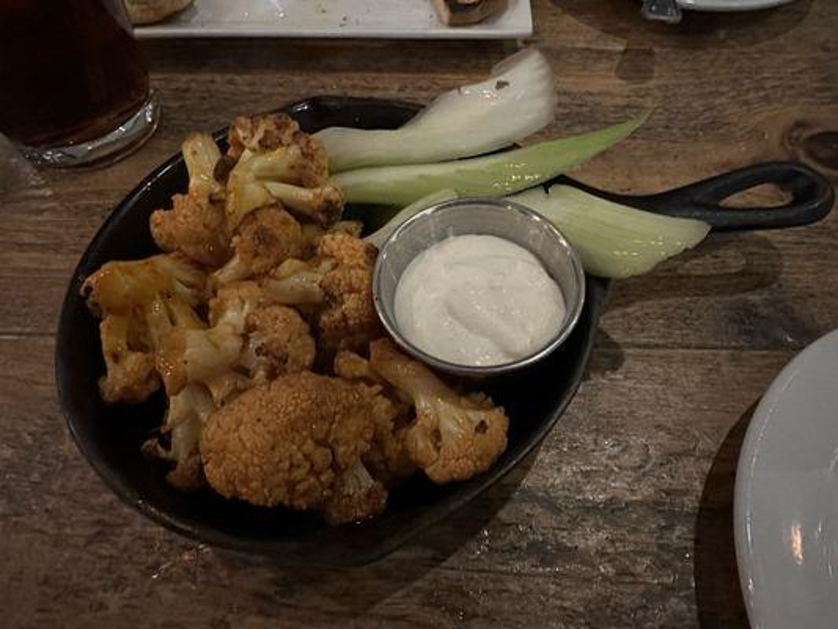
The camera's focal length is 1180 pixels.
which farther the pale green celery located at <481, 169> vs the buffalo cauliflower located at <286, 441>: The pale green celery.
required jaw opening for the skillet handle located at <742, 181>: 0.023 metres.
width (the buffalo cauliflower located at <286, 441>): 0.054 metres.
